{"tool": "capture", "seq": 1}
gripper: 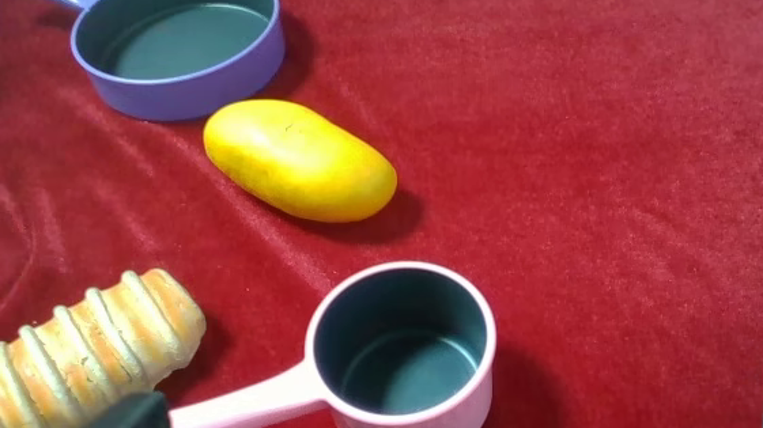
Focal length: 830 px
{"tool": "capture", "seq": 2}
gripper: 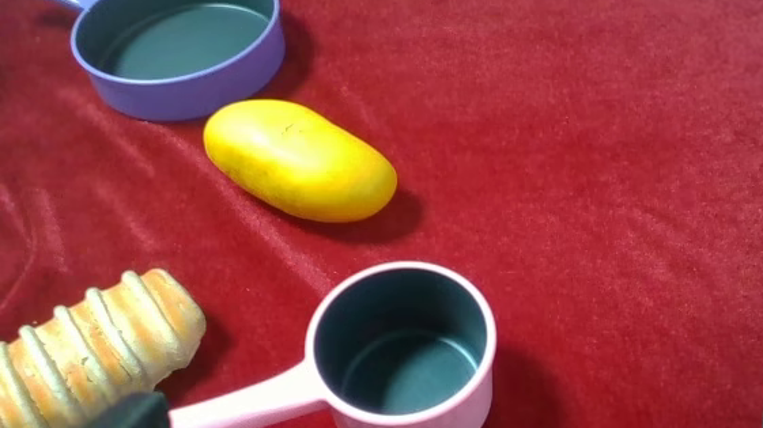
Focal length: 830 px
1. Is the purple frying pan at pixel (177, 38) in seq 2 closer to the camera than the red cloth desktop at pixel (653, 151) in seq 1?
no
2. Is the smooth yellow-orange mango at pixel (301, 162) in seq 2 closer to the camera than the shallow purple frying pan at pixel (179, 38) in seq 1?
yes
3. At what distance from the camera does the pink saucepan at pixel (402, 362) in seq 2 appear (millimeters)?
431 mm
